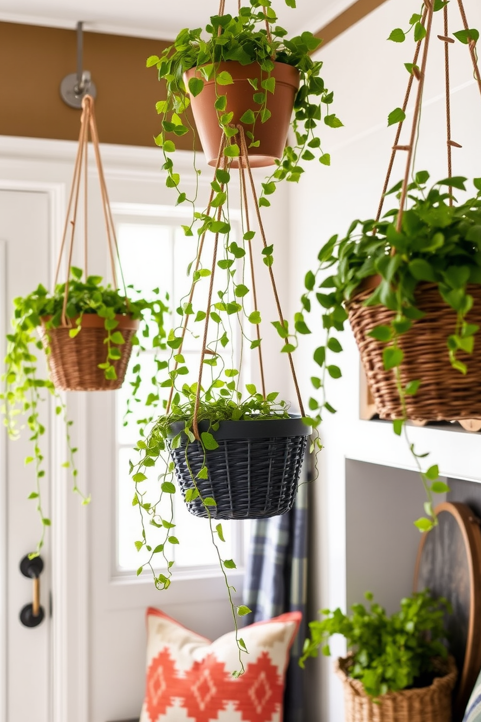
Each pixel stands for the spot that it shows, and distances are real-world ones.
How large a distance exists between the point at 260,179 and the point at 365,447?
989mm

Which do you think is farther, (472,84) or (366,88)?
(366,88)

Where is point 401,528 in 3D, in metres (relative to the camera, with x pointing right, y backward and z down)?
(0.45, -2.21, 0.47)

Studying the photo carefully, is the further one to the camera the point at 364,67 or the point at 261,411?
the point at 364,67

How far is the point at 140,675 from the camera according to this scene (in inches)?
94.7

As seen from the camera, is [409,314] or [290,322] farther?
[290,322]

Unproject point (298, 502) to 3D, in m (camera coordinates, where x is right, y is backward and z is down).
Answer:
(0.17, -2.32, 0.41)

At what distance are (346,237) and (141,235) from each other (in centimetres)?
169

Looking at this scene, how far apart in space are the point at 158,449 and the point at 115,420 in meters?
1.31

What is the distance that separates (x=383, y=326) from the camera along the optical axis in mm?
785

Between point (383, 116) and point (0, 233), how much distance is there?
1.15 meters

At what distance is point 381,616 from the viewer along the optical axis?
6.53 ft

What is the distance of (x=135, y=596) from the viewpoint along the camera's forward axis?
241 cm

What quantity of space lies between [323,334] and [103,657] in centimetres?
116

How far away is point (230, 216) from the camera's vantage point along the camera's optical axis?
101 inches

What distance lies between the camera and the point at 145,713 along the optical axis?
2225 mm

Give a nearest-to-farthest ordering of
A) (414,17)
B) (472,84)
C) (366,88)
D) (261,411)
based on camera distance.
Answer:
(414,17), (261,411), (472,84), (366,88)

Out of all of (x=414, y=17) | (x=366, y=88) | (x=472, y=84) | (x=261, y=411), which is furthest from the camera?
(x=366, y=88)

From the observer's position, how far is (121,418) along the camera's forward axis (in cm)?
248

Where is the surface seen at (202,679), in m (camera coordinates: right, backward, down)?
(-0.10, -2.20, 0.89)

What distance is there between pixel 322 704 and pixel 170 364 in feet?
3.64

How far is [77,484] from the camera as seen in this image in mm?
2344

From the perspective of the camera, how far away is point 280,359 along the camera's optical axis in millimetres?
2593
